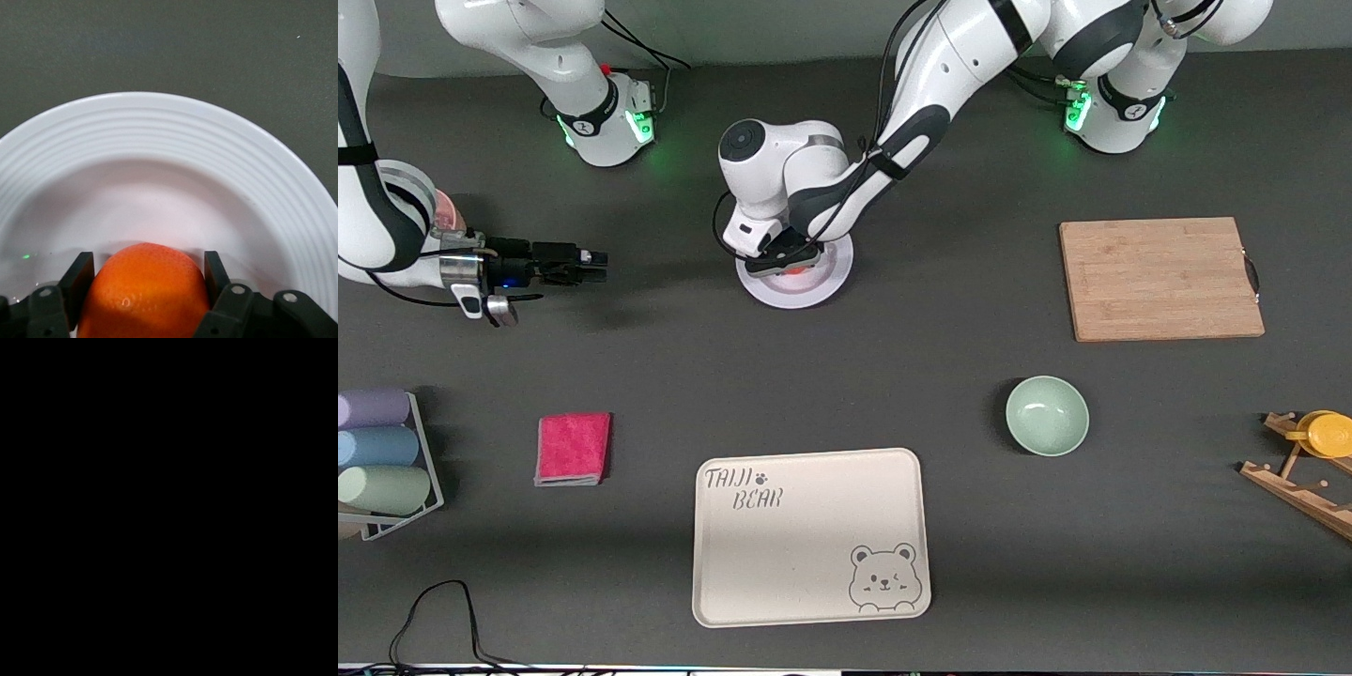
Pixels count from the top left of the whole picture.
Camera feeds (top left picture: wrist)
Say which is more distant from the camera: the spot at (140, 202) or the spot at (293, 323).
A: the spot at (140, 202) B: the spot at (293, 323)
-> A
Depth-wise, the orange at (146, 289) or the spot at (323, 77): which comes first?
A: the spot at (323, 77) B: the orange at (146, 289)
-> B
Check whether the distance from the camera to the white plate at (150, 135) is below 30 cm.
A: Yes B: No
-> A
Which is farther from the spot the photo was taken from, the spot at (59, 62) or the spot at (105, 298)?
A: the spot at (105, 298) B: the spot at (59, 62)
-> B
